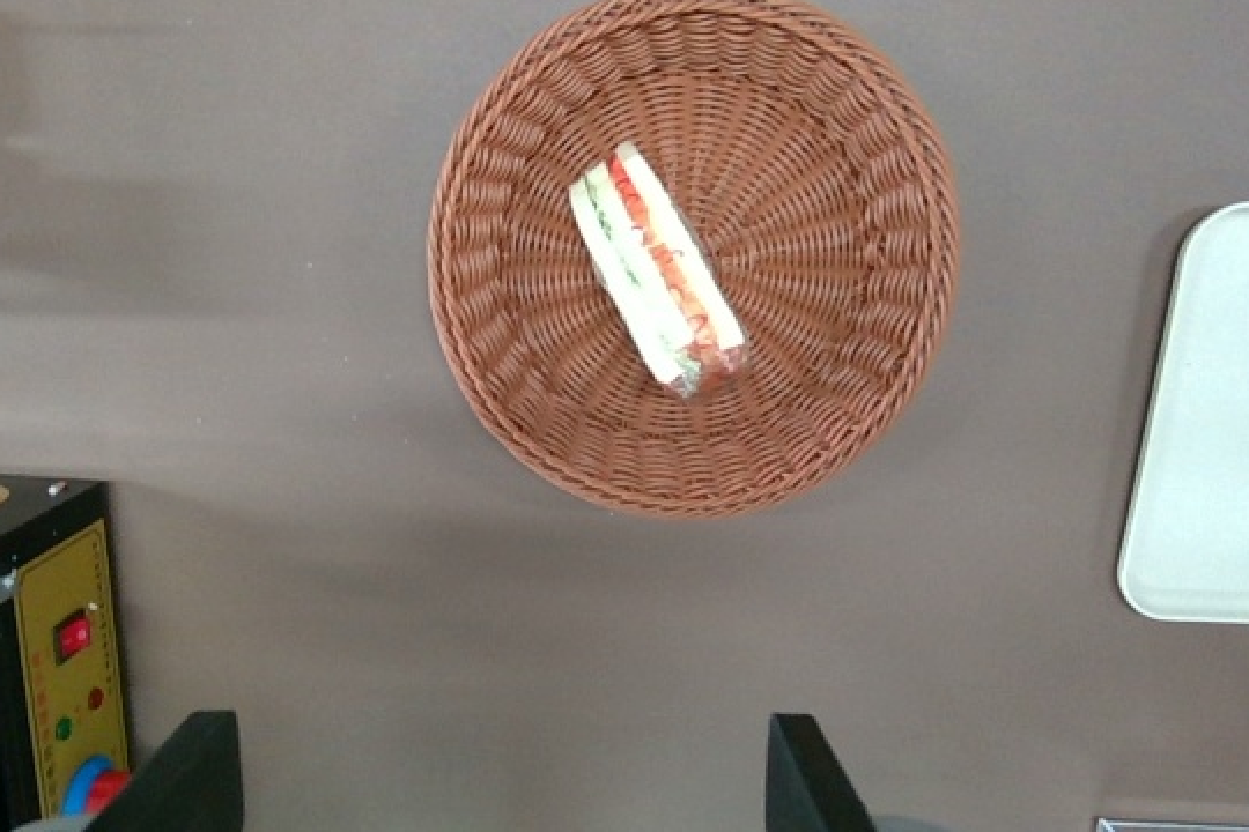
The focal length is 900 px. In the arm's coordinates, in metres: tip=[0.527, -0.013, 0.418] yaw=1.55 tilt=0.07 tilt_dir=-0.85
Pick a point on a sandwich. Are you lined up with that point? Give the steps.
Sandwich: pixel (653, 273)
Spot straight below the gripper: (590, 383)
Gap right in the picture ≈ 0.036 m
Gap up in the picture ≈ 0.071 m
Picture right, in the arm's axes = (cos(yaw), sin(yaw)) = (cos(1.55), sin(1.55)) = (0.021, 1.000)
Picture up, in the arm's axes = (-sin(yaw), cos(yaw)) = (-1.000, 0.021)
Move = gap right × picture right + gap up × picture up = 0.036 × (0.021, 1.000) + 0.071 × (-1.000, 0.021) = (-0.070, 0.037) m
Goal = tip + move = (0.527, -0.013) + (-0.070, 0.037) = (0.457, 0.024) m
Length of the move = √((-0.070)² + 0.037²) = 0.079 m
Lined up (within 0.02 m)? 0.079 ≥ 0.02, so no
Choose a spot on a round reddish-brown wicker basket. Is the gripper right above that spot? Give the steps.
Round reddish-brown wicker basket: pixel (526, 151)
Spot straight below the gripper: (590, 383)
Gap right in the picture ≈ -0.036 m
Gap up in the picture ≈ 0.138 m
Picture right, in the arm's axes = (cos(yaw), sin(yaw)) = (cos(1.55), sin(1.55)) = (0.021, 1.000)
Picture up, in the arm's axes = (-sin(yaw), cos(yaw)) = (-1.000, 0.021)
Move = gap right × picture right + gap up × picture up = -0.036 × (0.021, 1.000) + 0.138 × (-1.000, 0.021) = (-0.139, -0.033) m
Goal = tip + move = (0.527, -0.013) + (-0.139, -0.033) = (0.388, -0.046) m
Length of the move = √((-0.139)² + (-0.033)²) = 0.143 m
Lined up (within 0.02 m)? 0.143 ≥ 0.02, so no
